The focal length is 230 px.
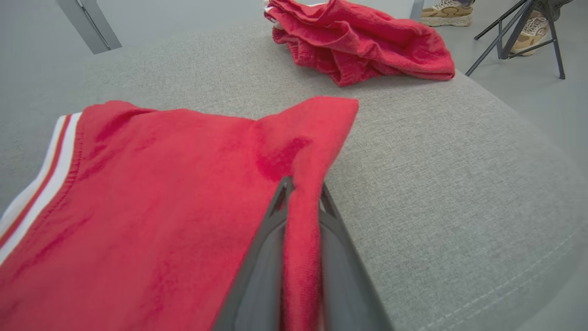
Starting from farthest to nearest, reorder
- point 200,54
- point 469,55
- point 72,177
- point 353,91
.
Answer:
1. point 469,55
2. point 200,54
3. point 353,91
4. point 72,177

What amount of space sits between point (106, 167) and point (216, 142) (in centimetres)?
7.3

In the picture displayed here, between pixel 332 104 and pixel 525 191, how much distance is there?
14.0 cm

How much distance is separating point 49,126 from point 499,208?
14.64 inches

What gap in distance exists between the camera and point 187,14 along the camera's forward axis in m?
0.59

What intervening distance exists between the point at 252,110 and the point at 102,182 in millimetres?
121

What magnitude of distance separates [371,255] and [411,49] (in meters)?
0.19

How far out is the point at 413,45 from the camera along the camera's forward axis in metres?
0.20

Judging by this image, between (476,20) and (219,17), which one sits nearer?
(219,17)

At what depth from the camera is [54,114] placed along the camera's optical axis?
219 mm

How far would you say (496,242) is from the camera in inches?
4.87

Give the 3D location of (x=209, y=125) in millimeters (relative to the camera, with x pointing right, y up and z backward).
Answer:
(-56, 26, -151)

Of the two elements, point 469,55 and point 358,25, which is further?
point 469,55

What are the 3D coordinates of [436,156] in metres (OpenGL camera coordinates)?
(0.102, 0.006, -0.162)

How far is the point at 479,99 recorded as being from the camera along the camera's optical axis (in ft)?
0.65

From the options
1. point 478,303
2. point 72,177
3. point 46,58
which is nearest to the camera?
point 478,303

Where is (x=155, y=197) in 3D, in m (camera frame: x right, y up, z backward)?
(-0.076, -0.018, -0.124)

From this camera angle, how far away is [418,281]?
118 mm

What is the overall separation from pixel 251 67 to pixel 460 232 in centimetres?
23.7

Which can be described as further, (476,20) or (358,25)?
(476,20)

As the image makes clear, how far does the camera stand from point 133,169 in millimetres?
136

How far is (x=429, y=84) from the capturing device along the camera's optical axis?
0.21 metres

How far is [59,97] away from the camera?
239mm
